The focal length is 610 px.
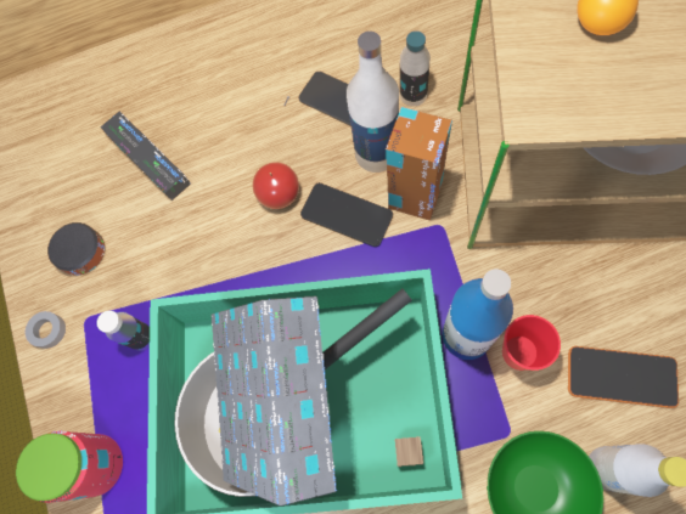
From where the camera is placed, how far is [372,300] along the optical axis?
952 mm

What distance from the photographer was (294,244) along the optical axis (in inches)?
39.84

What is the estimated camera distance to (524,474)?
869 millimetres

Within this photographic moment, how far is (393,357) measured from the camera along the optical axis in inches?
36.89

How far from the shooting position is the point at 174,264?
1019mm

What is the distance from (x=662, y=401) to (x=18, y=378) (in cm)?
163.9

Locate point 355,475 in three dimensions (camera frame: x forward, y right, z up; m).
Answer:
(0.889, 0.019, -0.318)

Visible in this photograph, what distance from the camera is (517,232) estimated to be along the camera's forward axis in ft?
3.184

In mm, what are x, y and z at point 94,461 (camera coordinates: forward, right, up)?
(834, -337, -277)

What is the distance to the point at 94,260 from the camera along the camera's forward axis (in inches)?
39.76

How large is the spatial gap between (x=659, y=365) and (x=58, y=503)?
91.3cm

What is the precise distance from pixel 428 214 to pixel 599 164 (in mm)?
270

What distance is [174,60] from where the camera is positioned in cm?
114.8

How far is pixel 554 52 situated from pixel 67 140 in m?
0.854

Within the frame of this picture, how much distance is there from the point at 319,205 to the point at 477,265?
27.8 centimetres

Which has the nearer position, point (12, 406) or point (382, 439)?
point (382, 439)

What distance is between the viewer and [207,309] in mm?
912

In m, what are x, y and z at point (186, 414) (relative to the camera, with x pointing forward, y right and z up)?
(0.855, -0.218, -0.220)

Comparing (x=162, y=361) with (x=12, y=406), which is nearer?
(x=162, y=361)

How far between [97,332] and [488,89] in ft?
2.351
